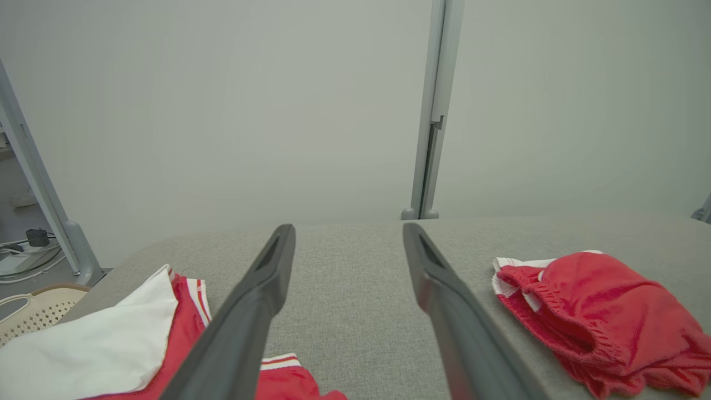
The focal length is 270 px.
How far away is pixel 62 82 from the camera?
58.0 cm

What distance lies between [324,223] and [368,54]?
1.487 feet

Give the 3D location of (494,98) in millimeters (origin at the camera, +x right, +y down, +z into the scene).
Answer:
(349, -287, 673)

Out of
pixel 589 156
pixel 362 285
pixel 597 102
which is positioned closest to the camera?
pixel 362 285

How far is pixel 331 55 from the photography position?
0.616m

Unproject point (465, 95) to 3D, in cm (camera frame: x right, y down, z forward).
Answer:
(27.4, -29.1, 66.6)

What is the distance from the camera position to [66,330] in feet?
0.600

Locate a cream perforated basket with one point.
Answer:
[34, 310]

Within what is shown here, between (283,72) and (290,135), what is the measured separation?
0.476 ft

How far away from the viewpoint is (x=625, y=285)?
24.6 cm

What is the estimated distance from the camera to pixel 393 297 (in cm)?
29.2

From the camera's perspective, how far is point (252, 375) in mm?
64

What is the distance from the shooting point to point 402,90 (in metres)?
0.663

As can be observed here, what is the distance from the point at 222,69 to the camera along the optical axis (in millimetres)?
609

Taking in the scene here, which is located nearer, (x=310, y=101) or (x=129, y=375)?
(x=129, y=375)

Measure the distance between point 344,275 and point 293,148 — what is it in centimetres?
47.0

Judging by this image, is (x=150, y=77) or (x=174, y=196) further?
(x=174, y=196)

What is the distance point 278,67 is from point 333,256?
48.7 cm
